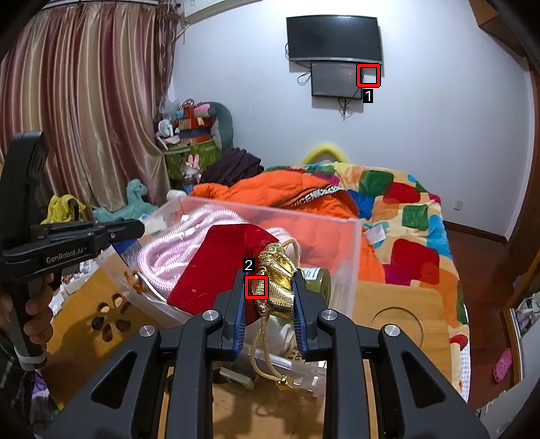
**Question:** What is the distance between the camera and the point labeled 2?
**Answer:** approx. 10.2 centimeters

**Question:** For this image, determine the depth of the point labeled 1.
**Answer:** approx. 114.3 centimeters

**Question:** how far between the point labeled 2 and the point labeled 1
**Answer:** approx. 173.8 centimeters

